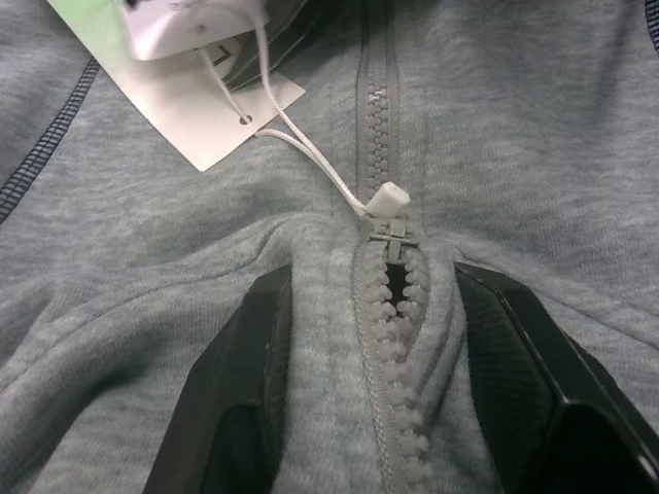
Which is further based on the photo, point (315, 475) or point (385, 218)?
point (385, 218)

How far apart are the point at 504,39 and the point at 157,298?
12.1 cm

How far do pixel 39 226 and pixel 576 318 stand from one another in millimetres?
139

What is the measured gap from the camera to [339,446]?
6.8 cm

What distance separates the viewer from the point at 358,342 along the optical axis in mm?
73

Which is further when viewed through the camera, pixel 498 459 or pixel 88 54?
pixel 88 54

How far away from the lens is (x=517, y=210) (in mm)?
101

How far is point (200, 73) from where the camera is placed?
0.431 ft

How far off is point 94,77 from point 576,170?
0.495ft

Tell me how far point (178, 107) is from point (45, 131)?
0.04 m

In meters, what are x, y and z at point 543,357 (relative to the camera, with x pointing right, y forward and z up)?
(0.034, 0.064, -0.017)

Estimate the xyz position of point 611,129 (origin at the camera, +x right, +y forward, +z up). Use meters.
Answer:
(0.080, 0.113, 0.034)

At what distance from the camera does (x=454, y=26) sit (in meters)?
0.12

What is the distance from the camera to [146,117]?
0.13m

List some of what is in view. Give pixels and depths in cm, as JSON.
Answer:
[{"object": "zipper slider", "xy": [390, 232], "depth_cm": 9.9}, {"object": "paper tags", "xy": [221, 114], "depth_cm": 12.7}]

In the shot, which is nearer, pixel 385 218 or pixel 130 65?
pixel 385 218

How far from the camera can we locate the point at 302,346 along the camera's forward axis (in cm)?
7.8

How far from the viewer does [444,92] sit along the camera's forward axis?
11.6cm
